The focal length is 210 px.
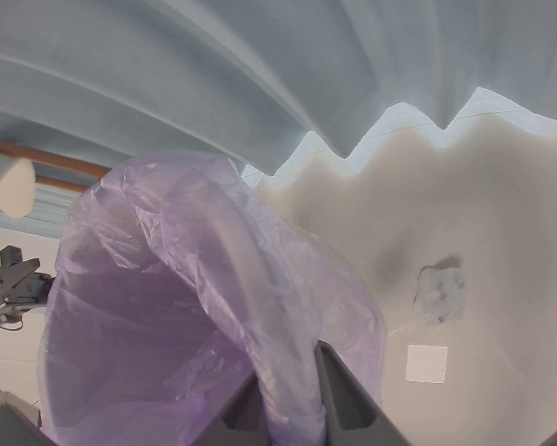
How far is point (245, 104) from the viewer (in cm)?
40.2

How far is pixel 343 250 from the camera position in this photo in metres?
0.43

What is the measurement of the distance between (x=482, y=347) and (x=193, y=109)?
2.159 feet

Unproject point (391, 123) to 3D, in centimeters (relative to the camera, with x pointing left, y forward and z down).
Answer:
(-25.0, 41.8, -23.1)

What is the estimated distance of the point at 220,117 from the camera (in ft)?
1.30

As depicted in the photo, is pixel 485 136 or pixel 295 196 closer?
pixel 485 136

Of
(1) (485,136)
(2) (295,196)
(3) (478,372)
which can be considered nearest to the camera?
(3) (478,372)

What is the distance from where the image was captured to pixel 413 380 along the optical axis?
27.6 cm

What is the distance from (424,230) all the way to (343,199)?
189 mm

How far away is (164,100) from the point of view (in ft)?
1.06

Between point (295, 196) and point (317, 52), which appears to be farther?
point (295, 196)

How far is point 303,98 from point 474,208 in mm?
345

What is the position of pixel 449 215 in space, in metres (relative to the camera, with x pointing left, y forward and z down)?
(-0.305, 0.309, -0.018)

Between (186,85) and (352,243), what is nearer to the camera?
(186,85)

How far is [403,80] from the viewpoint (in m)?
0.30

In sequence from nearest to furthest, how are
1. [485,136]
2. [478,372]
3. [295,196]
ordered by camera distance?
1. [478,372]
2. [485,136]
3. [295,196]

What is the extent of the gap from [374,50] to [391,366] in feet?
1.83

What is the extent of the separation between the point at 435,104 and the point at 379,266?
315 mm

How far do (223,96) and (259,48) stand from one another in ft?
0.56

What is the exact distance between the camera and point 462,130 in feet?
1.03

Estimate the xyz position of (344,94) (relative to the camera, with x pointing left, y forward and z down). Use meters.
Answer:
(-0.109, 0.328, -0.226)

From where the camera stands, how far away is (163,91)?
31.1cm

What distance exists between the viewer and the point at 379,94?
358 millimetres
